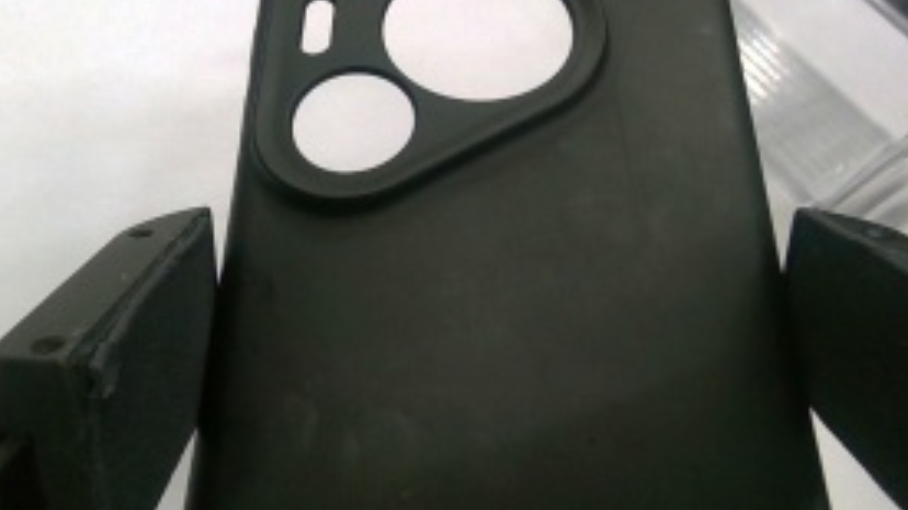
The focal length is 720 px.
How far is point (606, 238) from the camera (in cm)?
8.6
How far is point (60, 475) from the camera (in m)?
0.063
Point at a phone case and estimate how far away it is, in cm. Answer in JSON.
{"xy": [508, 449], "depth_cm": 7.7}
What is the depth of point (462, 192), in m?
0.089
